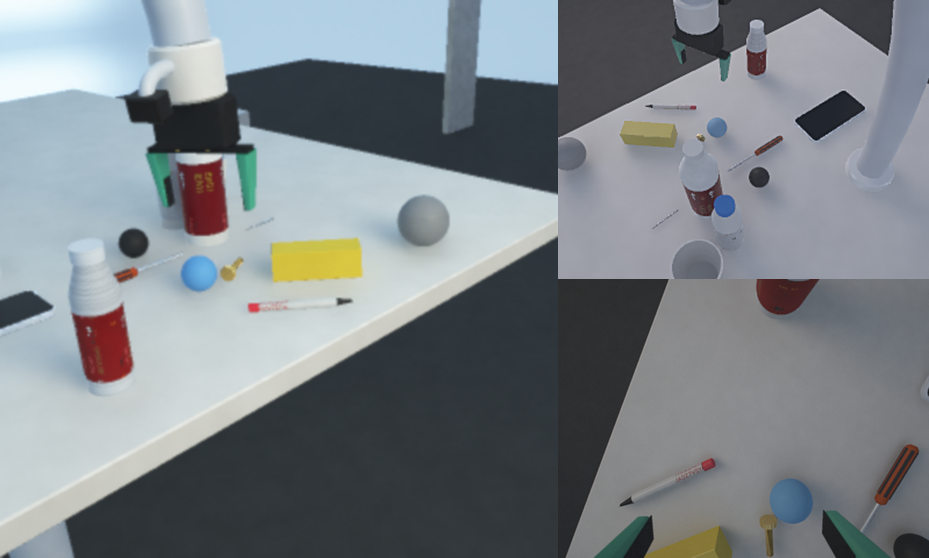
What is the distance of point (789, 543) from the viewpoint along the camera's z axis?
0.26m

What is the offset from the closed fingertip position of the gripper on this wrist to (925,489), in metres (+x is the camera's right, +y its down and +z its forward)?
(0.202, 0.022, 0.128)

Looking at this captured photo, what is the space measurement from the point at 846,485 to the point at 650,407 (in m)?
0.23

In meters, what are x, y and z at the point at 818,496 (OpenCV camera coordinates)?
(0.083, 0.087, 0.248)

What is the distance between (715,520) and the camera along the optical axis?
0.834ft

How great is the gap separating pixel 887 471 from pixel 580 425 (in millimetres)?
1079

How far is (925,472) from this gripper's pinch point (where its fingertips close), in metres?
0.23

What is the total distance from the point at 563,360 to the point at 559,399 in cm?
15.5

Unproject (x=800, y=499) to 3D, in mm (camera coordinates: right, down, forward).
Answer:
(53, 75, 207)

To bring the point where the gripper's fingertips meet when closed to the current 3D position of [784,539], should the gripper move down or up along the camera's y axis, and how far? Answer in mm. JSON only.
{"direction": "down", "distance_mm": 84}

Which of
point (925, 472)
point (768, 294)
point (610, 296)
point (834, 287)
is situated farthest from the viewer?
point (610, 296)

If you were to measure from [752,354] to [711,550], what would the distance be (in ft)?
0.65

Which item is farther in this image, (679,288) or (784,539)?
(784,539)

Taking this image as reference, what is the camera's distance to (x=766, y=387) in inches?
9.00

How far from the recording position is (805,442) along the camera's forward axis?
9.36 inches

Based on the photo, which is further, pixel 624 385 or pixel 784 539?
pixel 624 385

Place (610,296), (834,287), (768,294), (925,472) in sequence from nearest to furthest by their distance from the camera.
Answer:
1. (768,294)
2. (834,287)
3. (925,472)
4. (610,296)

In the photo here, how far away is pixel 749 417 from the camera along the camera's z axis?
23.4 centimetres

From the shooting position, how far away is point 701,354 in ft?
0.74

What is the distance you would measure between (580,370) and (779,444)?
0.97 meters

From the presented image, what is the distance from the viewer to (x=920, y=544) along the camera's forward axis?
0.23 metres

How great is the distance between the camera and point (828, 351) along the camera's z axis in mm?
222

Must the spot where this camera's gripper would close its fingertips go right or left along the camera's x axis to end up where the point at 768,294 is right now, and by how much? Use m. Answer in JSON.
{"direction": "right", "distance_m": 0.021}

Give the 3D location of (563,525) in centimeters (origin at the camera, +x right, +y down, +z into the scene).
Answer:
(-80.8, 48.1, 100.5)

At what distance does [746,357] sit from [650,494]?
176 millimetres

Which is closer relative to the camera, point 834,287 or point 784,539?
point 834,287

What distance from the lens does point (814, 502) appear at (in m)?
0.25
